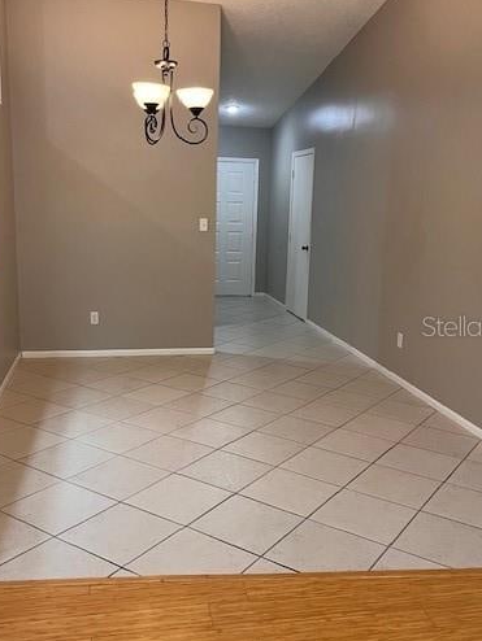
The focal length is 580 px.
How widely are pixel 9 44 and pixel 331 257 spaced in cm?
352

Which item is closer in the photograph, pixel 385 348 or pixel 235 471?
pixel 235 471

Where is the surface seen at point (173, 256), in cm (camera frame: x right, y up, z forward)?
(-60, 57, 518)

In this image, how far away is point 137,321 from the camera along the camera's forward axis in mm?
5225

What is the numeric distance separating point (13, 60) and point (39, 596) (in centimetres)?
417

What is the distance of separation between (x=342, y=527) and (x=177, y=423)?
145cm

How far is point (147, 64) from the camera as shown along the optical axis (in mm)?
4813

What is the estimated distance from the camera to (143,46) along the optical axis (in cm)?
479

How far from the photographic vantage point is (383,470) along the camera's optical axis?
311 cm

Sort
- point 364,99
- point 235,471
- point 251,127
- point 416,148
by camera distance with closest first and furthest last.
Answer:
point 235,471
point 416,148
point 364,99
point 251,127

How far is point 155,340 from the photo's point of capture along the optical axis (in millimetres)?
5308

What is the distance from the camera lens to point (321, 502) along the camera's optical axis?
8.97 ft

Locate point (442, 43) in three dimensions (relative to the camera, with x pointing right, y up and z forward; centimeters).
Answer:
(137, 188, 398)

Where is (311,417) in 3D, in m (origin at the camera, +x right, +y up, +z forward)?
(0.47, -0.65, 3.89)

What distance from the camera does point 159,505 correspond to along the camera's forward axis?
265 centimetres

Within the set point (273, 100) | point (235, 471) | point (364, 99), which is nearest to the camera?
point (235, 471)

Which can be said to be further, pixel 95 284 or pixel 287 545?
pixel 95 284

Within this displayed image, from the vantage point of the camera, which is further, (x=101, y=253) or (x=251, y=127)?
(x=251, y=127)

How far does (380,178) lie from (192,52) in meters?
1.89

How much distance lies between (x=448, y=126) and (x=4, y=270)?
3.32m

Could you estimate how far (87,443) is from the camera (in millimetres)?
3319

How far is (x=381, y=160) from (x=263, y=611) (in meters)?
3.94

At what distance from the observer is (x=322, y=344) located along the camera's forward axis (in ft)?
19.8
